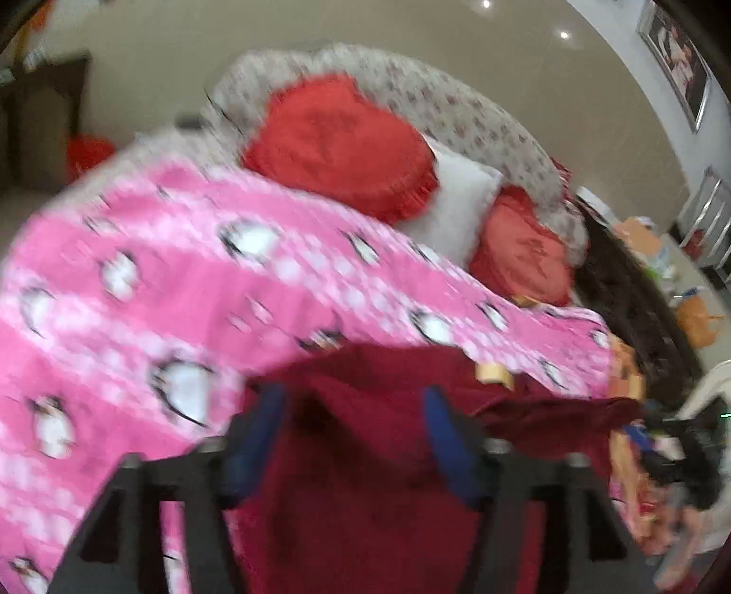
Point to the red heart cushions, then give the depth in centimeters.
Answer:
(341, 146), 49.9 centimeters

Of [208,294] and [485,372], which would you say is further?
[485,372]

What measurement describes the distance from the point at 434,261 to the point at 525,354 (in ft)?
0.542

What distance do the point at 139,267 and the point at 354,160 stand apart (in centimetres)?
43.1

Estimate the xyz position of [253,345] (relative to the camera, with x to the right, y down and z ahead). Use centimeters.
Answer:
(-7.4, 3.2, 18.1)

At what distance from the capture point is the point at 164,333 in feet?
0.520

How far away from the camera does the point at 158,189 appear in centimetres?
30.6

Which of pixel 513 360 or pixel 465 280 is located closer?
pixel 513 360

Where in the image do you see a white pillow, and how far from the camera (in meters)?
(454, 207), 0.624 meters

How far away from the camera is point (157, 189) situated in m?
0.305

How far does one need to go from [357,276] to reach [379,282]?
0.026 metres

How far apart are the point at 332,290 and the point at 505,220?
27.03 inches

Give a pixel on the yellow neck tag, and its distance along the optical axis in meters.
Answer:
(495, 372), 0.233 meters

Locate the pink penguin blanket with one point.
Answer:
(175,297)

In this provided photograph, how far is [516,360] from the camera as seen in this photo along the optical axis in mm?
285

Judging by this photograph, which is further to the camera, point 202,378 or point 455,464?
point 202,378

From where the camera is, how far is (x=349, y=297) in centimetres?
23.7

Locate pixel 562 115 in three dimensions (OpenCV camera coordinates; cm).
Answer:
(83.9, -77.8, 83.3)

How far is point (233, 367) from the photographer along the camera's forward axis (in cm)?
16.8

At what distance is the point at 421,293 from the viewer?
0.312 meters

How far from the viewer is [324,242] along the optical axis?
26.1 centimetres
